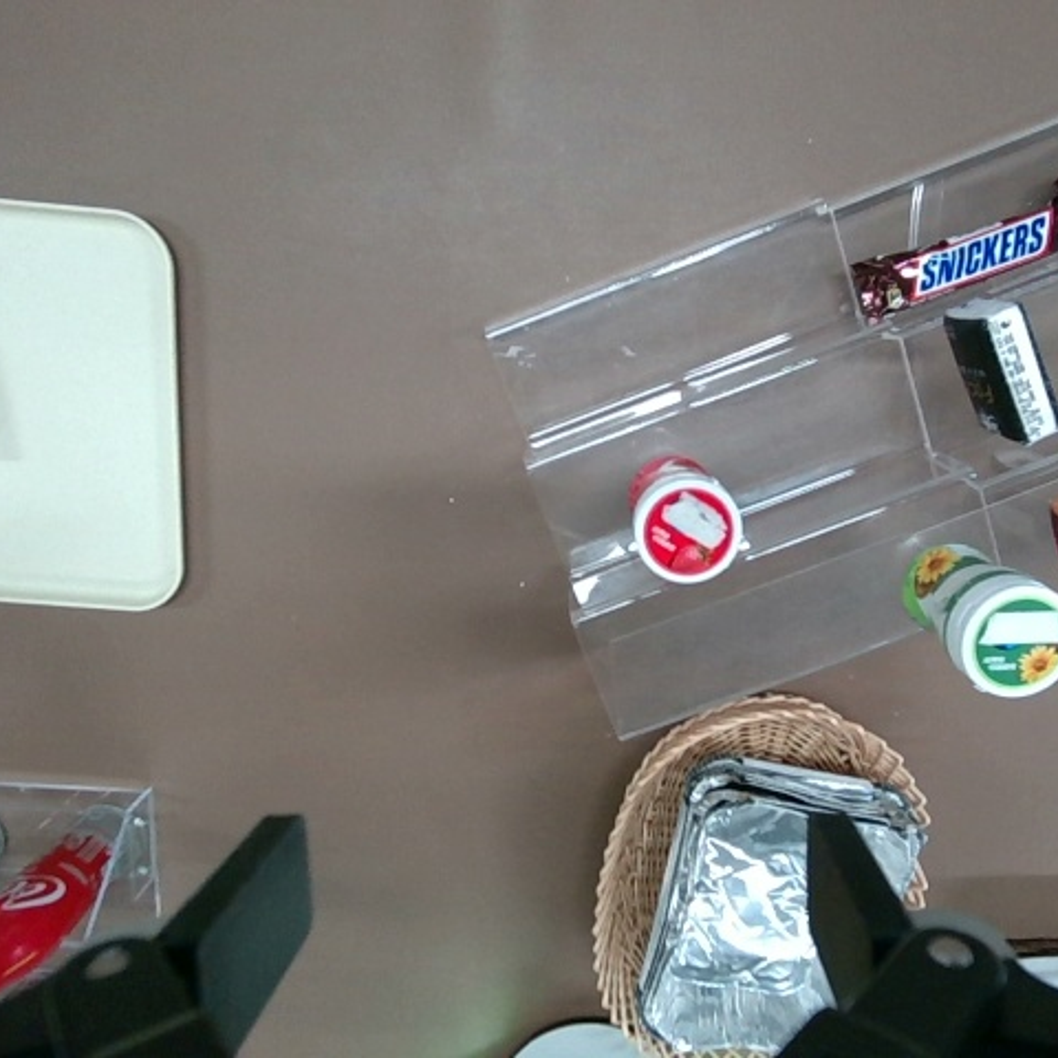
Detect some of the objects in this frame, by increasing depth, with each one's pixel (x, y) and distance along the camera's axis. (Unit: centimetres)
white round container: [686, 525]; 41.0 cm
silver foil package: [730, 962]; 56.0 cm
wicker basket: [772, 728]; 60.9 cm

